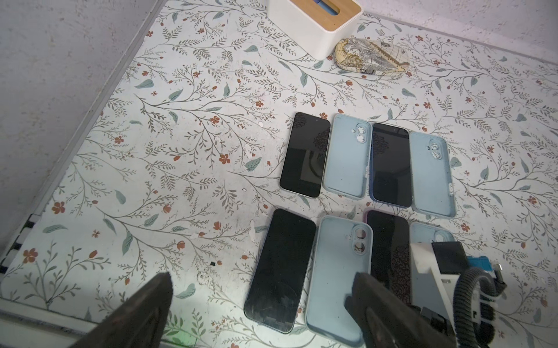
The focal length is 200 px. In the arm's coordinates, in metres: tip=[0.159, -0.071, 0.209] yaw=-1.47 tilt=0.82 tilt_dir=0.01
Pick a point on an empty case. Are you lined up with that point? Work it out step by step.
Empty case: pixel (335, 271)
Spot straight below the gripper: (251, 259)
Gap right in the image: about 0.125 m
Gap up in the image: about -0.017 m
Image right, in the arm's axes = (cos(yaw), sin(yaw)) = (cos(-1.47), sin(-1.47)) = (0.101, -0.995)
Image up, in the arm's axes = (-sin(yaw), cos(yaw)) = (0.995, 0.101)
Move = gap right * image right + gap up * image up = 0.125 * (0.101, -0.995) + (-0.017) * (0.995, 0.101) = (-0.004, -0.126) m
Target = tip + move = (0.159, -0.071) + (-0.004, -0.126) = (0.155, -0.197) m
Length of the move = sqrt((-0.004)^2 + (-0.126)^2) = 0.126 m
Lined up (within 0.02 m)? 0.126 >= 0.02, so no
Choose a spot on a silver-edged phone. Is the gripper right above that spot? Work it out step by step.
Silver-edged phone: pixel (305, 155)
Spot straight below the gripper: (251, 259)
Gap right in the image: about 0.089 m
Gap up in the image: about 0.158 m
Image right, in the arm's axes = (cos(yaw), sin(yaw)) = (cos(-1.47), sin(-1.47)) = (0.101, -0.995)
Image up, in the arm's axes = (-sin(yaw), cos(yaw)) = (0.995, 0.101)
Move = gap right * image right + gap up * image up = 0.089 * (0.101, -0.995) + 0.158 * (0.995, 0.101) = (0.166, -0.073) m
Target = tip + move = (0.159, -0.071) + (0.166, -0.073) = (0.325, -0.144) m
Length of the move = sqrt(0.166^2 + (-0.073)^2) = 0.181 m
Lined up (within 0.02 m)? 0.181 >= 0.02, so no
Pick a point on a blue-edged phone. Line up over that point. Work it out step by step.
Blue-edged phone: pixel (391, 166)
Spot straight below the gripper: (251, 259)
Gap right in the image: about 0.245 m
Gap up in the image: about 0.143 m
Image right, in the arm's axes = (cos(yaw), sin(yaw)) = (cos(-1.47), sin(-1.47)) = (0.101, -0.995)
Image up, in the arm's axes = (-sin(yaw), cos(yaw)) = (0.995, 0.101)
Move = gap right * image right + gap up * image up = 0.245 * (0.101, -0.995) + 0.143 * (0.995, 0.101) = (0.167, -0.229) m
Target = tip + move = (0.159, -0.071) + (0.167, -0.229) = (0.326, -0.300) m
Length of the move = sqrt(0.167^2 + (-0.229)^2) = 0.283 m
Already lined up (within 0.02 m)? 0.283 >= 0.02, so no
